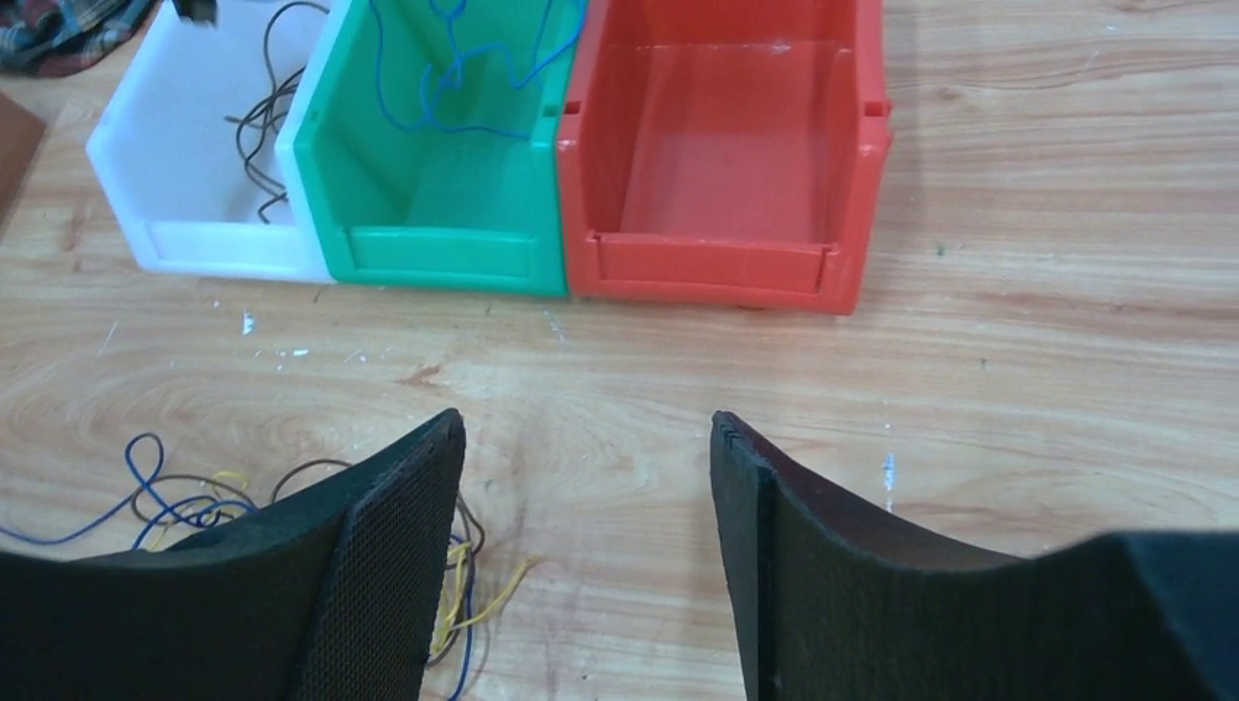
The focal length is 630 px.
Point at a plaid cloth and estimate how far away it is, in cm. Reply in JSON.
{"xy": [57, 32], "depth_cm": 45.6}
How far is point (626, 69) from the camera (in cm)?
30.2
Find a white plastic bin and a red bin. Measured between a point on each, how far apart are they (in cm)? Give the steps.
White plastic bin: pixel (183, 193), depth ≈ 34.3 cm
Red bin: pixel (725, 124), depth ≈ 32.5 cm
Gap in the image plane ≈ 29.6 cm
Depth gap = 34.3 - 32.5 = 1.8 cm
Straight-line distance = √(gap in the image plane² + depth gap²) = √(29.6² + 1.8²) = 29.7 cm
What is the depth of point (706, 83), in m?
0.337
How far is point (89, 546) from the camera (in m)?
0.313
